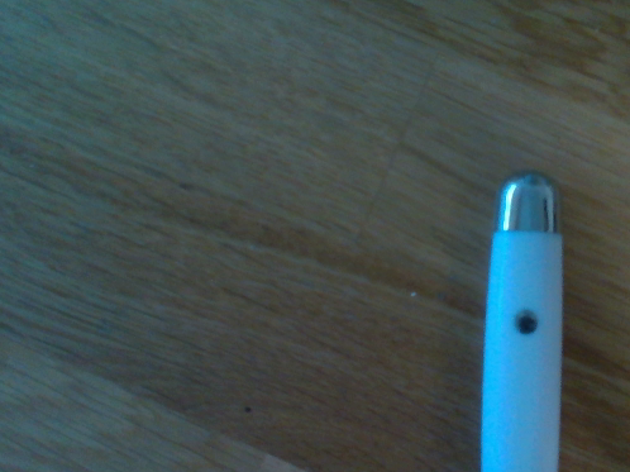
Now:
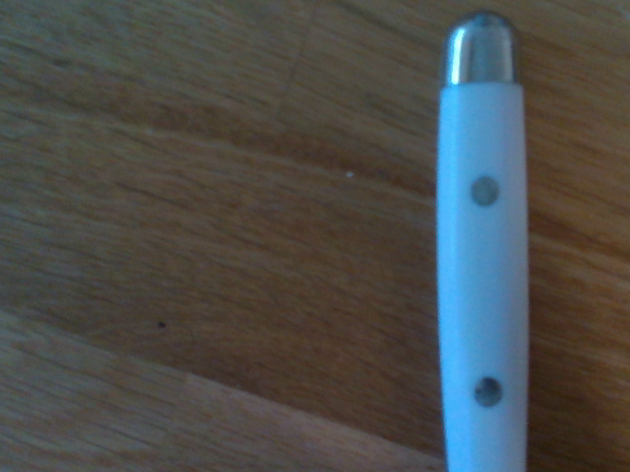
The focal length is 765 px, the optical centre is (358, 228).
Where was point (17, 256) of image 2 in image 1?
[135, 342]
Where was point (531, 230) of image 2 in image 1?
[566, 356]
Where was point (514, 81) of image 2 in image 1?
[554, 232]
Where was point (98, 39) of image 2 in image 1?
[216, 170]
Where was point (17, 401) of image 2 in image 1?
[123, 465]
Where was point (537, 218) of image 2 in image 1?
[570, 344]
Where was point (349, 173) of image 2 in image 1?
[413, 293]
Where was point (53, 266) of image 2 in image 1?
[164, 353]
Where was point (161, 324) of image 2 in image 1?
[247, 409]
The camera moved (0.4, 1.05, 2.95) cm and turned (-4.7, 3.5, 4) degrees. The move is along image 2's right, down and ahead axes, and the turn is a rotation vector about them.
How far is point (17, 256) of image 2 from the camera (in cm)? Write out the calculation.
Same point in image 1: (135, 342)
Lens distortion: small
With the camera's turn undone = (135, 342) rotated by (4.7, -3.5, -4) degrees = (92, 297)
Shift in x = 92 - 17 = 75 px
Pixels from centre = 92 - 358 = -266 px
Depth = (focal length * move right - pixels from centre * move ahead) / shift = (765 * 0.4 - (-266) * 2.95) / 75 = (306 - (-784.7)) / 75 = 1090.7 / 75 = 14.5 cm
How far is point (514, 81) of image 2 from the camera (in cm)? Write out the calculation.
Same point in image 1: (554, 232)
Lens distortion: small
With the camera's turn undone = (554, 232) rotated by (4.7, -3.5, -4) degrees = (503, 158)
Shift in y = 158 - 81 = 77 px
Pixels from centre = 158 - 228 = -70 px
Depth = (focal length * move down - pixels from centre * move ahead) / shift = (765 * 1.05 - (-70) * 2.95) / 77 = (803.25 - (-206.5)) / 77 = 1009.75 / 77 = 13.1 cm
